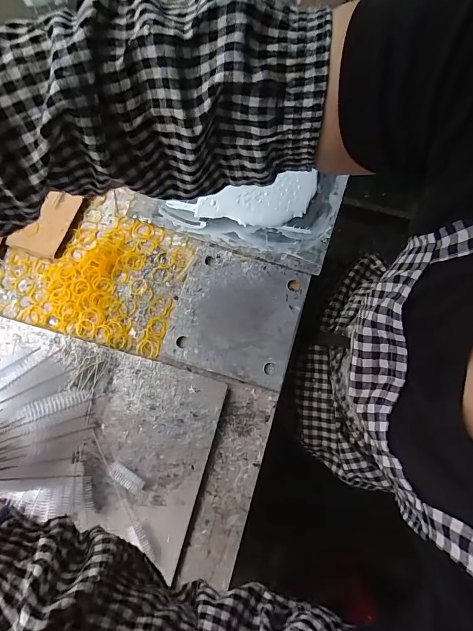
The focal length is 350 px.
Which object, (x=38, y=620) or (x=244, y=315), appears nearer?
(x=38, y=620)

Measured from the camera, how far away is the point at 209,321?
0.543 metres

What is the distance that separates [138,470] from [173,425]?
0.075 m

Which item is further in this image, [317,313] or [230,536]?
[317,313]

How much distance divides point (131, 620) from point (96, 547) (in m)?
0.053

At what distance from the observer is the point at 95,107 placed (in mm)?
204

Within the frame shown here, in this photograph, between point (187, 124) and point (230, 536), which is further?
point (230, 536)

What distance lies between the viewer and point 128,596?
0.254 metres

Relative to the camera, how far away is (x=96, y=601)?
0.782 feet

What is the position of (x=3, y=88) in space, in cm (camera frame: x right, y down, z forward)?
(-12.9, -12.6, 19.4)

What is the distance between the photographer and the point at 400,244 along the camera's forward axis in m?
1.248

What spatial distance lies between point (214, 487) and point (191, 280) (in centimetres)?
30.6

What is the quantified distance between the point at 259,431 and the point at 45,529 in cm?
30.7

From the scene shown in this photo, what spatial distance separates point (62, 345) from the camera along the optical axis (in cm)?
50.6

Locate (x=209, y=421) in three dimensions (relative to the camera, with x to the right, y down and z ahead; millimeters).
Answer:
(-38, 152, 500)

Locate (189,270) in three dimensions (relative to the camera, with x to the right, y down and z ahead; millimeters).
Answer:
(-75, -72, 565)

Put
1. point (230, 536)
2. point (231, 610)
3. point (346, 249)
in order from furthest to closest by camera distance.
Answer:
1. point (346, 249)
2. point (230, 536)
3. point (231, 610)

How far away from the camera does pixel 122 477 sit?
1.546ft

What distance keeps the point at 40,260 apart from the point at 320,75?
0.519m

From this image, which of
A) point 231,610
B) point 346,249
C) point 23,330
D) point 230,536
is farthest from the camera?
point 346,249

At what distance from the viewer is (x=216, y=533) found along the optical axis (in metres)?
0.473

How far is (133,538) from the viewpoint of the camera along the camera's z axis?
0.451 meters

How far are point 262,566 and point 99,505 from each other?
687 millimetres
